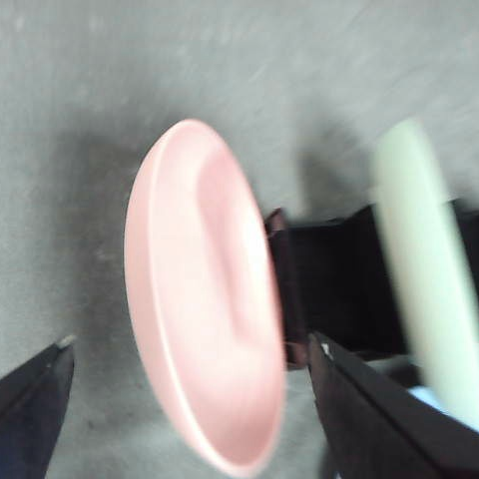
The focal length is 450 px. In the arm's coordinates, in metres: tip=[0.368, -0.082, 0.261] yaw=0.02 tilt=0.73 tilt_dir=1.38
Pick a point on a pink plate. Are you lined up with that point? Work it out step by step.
Pink plate: pixel (205, 289)
Going straight down, the gripper lands at: (165, 369)
Gap right in the picture ≈ 0.036 m
Gap up in the picture ≈ 0.057 m
Picture right, in the arm's axes = (cos(yaw), sin(yaw)) = (cos(0.02), sin(0.02)) = (1.000, 0.020)
Picture up, in the arm's axes = (-sin(yaw), cos(yaw)) = (-0.020, 1.000)
Move = gap right · picture right + gap up · picture up = 0.036 · (1.000, 0.020) + 0.057 · (-0.020, 1.000) = (0.035, 0.058) m
Target = tip + move = (0.368, -0.082) + (0.035, 0.058) = (0.403, -0.024) m
Length of the move = √(0.035² + 0.058²) = 0.068 m
Lined up (within 0.02 m)? 0.068 ≥ 0.02, so no
